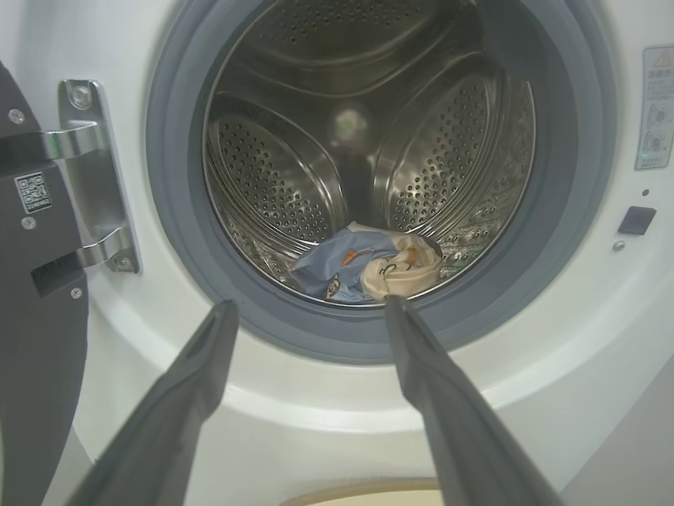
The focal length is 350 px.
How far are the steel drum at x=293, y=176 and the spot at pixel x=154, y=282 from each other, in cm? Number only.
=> 33.4
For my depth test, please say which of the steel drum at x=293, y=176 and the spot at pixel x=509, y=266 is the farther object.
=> steel drum at x=293, y=176
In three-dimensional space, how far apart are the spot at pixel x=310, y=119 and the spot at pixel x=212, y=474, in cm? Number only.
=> 49.0
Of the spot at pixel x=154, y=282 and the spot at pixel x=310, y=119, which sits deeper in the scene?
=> spot at pixel x=310, y=119
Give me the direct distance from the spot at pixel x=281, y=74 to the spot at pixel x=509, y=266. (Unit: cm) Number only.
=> 39.2
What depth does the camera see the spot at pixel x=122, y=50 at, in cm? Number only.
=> 18.6
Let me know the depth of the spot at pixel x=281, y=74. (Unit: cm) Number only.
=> 47.7
